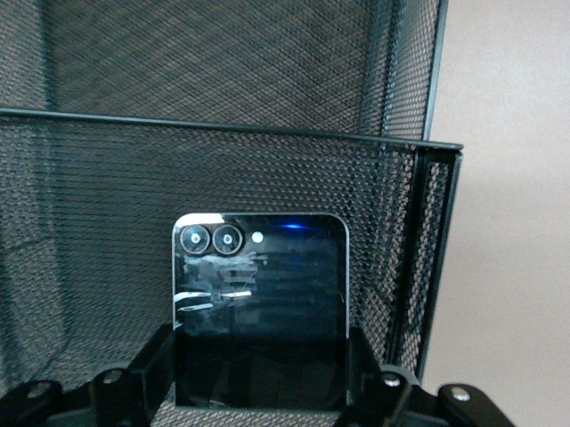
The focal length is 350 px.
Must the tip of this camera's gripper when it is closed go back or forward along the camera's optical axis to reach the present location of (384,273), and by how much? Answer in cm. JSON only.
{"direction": "forward", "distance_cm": 4.6}

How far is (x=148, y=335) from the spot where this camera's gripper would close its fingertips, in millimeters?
168

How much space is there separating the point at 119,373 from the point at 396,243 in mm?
131

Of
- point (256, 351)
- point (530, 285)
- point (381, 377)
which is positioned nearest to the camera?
point (381, 377)

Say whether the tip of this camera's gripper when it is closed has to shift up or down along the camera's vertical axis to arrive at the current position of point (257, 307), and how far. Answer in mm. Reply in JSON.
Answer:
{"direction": "up", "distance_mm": 23}

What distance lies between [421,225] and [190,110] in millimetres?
193

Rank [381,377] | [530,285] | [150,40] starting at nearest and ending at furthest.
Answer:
[381,377]
[150,40]
[530,285]

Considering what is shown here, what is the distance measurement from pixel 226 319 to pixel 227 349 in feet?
0.038

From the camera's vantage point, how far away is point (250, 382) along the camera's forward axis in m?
0.134

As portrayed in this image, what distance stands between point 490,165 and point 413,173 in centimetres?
17.2

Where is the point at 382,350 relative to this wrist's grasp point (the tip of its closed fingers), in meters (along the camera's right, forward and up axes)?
(0.062, 0.020, -0.013)

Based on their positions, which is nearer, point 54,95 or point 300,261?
point 300,261

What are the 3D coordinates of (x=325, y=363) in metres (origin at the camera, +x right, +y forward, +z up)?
(0.015, 0.136, -0.059)

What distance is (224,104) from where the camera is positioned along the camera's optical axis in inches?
10.43

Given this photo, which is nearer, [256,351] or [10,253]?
[256,351]

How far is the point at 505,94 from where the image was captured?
0.273m

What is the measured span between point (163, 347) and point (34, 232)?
0.185 m

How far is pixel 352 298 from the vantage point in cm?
23.1

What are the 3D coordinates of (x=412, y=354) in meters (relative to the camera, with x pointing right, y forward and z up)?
(0.059, 0.162, -0.066)

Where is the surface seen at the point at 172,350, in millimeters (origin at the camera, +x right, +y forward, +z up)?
(-49, 146, -58)

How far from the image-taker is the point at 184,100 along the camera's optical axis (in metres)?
0.263

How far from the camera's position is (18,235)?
238mm

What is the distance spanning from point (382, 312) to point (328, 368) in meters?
0.064

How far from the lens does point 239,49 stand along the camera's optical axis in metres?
0.256

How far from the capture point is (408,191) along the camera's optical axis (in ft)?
0.525

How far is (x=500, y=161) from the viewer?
0.285 metres

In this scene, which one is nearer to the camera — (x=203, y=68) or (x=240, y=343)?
(x=240, y=343)
